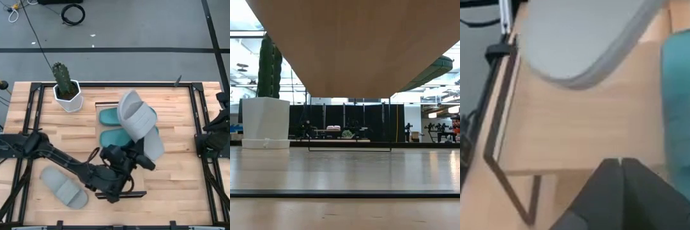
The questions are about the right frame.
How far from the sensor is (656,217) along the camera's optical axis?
7.2 centimetres

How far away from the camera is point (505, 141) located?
476 mm

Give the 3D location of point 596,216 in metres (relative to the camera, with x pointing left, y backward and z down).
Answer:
(-0.004, -0.072, 0.018)

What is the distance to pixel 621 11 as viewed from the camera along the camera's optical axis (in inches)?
9.52

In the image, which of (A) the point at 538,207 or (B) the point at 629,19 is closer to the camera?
(B) the point at 629,19

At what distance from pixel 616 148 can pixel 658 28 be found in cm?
41.0

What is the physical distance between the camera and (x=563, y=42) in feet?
0.857

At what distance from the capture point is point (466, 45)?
2.253 meters

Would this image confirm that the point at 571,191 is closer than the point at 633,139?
No

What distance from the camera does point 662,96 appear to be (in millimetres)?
441

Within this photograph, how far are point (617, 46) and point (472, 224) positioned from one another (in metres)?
0.434

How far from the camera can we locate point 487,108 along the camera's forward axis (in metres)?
0.725

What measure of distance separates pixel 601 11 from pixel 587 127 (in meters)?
0.233

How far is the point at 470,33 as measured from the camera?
2.319 metres

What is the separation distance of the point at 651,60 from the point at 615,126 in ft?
0.374

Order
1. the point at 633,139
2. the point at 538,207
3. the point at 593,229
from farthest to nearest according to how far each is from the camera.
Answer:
the point at 538,207 > the point at 633,139 > the point at 593,229

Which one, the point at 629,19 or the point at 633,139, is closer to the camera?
the point at 629,19

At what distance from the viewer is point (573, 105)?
1.615 ft

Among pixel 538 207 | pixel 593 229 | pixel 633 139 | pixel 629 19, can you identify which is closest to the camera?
pixel 593 229

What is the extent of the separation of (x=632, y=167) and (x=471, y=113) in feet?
2.113

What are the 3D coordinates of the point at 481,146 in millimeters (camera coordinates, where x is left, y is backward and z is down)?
(158, -674, 53)

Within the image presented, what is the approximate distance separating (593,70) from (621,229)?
7.51 inches

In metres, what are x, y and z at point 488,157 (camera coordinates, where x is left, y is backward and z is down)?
(0.093, -0.428, 0.046)
